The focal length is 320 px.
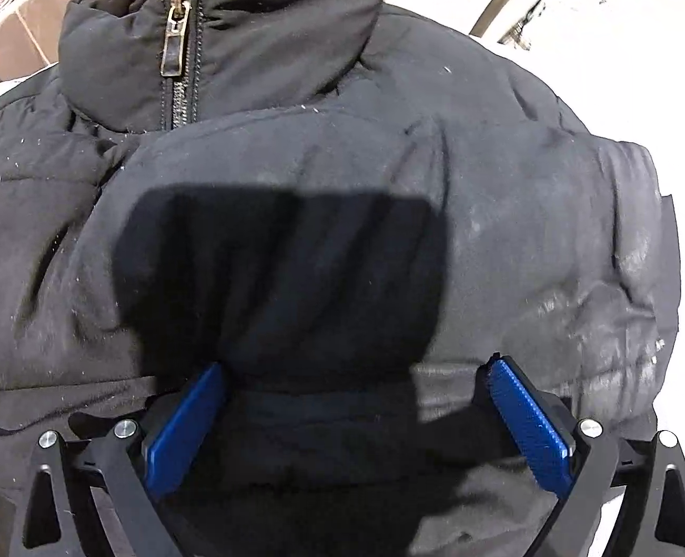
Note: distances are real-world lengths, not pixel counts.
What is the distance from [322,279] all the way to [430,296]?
3.4 centimetres

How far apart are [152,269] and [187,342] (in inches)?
1.04

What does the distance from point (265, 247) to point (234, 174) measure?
2.4 cm

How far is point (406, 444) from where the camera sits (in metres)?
0.094

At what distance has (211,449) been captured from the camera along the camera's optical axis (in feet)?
0.292

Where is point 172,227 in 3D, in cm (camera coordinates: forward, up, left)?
(8.4, 1.4, 4.9)

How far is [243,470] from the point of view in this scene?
86 mm

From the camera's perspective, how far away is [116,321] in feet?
0.271

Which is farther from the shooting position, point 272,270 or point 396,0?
point 396,0

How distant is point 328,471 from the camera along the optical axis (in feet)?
0.291

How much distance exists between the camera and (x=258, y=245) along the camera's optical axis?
0.295 ft

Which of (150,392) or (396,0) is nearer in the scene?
(150,392)

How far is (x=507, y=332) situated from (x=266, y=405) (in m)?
0.090

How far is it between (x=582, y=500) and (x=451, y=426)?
0.059 metres

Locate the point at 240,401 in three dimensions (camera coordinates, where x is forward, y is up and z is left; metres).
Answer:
(0.100, -0.042, 0.035)

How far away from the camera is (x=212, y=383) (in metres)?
0.092

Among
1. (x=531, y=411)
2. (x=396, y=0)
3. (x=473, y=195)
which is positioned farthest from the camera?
(x=396, y=0)

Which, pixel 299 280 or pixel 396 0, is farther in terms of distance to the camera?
pixel 396 0

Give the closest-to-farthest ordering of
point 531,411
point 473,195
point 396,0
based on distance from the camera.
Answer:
1. point 531,411
2. point 473,195
3. point 396,0

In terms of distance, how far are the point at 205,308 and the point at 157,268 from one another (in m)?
0.019

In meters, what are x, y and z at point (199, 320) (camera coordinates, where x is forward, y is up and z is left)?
(0.093, -0.013, 0.045)

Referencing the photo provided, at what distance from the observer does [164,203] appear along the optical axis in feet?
0.273

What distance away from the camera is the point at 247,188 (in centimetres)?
8.7
